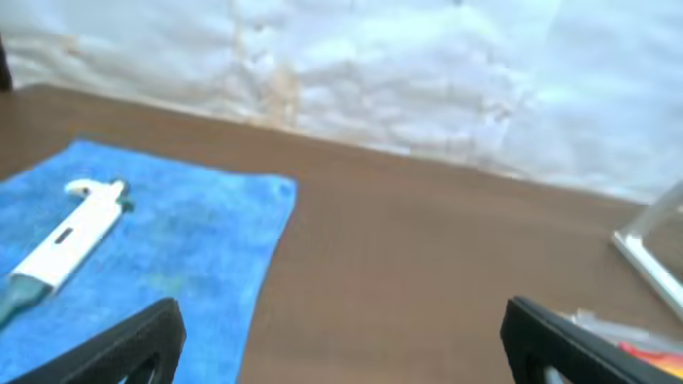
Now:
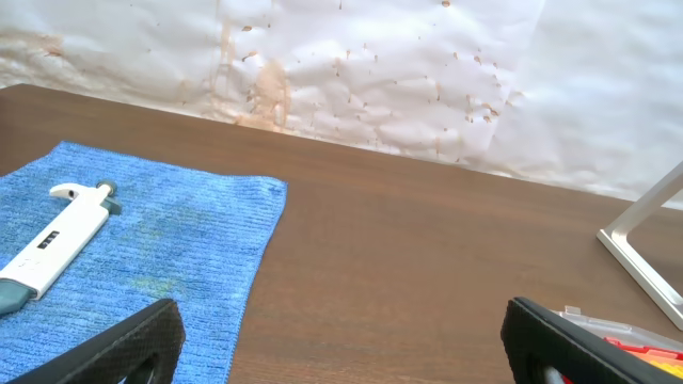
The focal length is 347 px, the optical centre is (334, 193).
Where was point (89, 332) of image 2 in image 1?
[102, 327]
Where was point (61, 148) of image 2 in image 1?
[76, 145]
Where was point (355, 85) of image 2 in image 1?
[366, 85]
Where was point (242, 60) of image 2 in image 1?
[253, 60]
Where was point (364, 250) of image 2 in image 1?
[374, 250]
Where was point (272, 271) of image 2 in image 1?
[282, 270]
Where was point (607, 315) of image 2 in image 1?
[621, 320]
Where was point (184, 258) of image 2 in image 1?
[195, 256]
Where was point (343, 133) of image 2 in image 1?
[353, 133]
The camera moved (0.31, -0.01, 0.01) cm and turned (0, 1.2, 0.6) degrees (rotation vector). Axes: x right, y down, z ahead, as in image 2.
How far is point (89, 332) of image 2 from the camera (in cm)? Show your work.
Same point in image 1: (102, 327)
Lens distortion: small
With the camera's turn undone = (102, 327) rotated by (0, -1.2, -0.6) degrees = (93, 331)
Disparity in x = 93 - 89 = 4 px, too small to triangulate
Depth ~ 24.5 cm
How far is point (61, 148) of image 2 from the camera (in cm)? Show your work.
Same point in image 1: (76, 145)
Lens distortion: small
With the camera's turn undone = (76, 145) rotated by (0, -1.2, -0.6) degrees = (64, 147)
Disparity in x = 64 - 61 = 3 px, too small to triangulate
Depth ~ 43.6 cm
